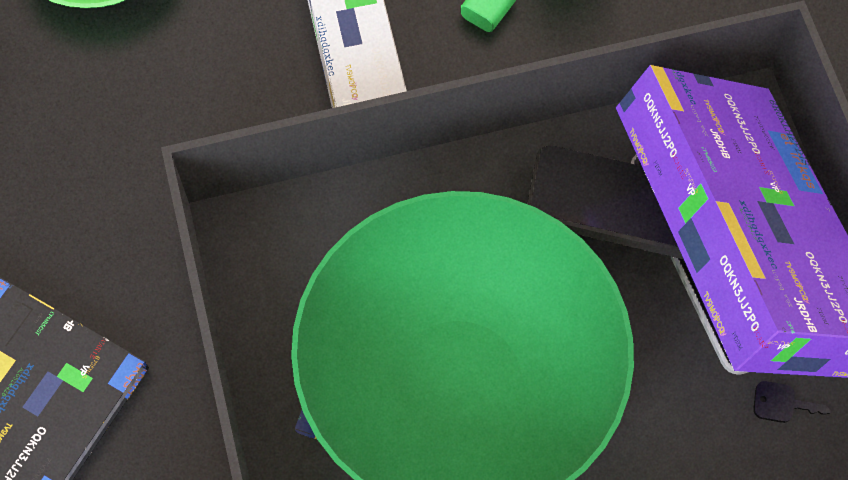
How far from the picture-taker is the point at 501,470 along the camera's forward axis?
0.803m

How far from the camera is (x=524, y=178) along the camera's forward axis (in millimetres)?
889

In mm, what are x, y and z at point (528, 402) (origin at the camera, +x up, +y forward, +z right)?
(-96, 827, 62)

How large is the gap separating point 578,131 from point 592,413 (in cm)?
20.1

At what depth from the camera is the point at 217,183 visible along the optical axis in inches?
34.08

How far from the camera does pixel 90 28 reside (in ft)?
3.054

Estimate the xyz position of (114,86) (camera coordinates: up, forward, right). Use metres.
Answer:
(0.100, 0.914, -0.202)

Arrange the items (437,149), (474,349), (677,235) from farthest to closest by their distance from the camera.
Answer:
(437,149) > (474,349) > (677,235)

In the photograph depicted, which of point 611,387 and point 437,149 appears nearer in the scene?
point 611,387

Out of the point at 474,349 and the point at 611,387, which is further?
the point at 474,349

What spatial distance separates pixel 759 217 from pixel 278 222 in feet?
0.968

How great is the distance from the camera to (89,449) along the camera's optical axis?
32.35 inches

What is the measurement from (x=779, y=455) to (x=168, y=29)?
47.6cm

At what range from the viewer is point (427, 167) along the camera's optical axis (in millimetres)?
892

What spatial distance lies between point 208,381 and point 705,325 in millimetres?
302

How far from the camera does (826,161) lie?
0.870 metres

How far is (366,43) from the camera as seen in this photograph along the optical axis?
0.884m

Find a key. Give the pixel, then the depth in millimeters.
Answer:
[781, 402], 832 millimeters
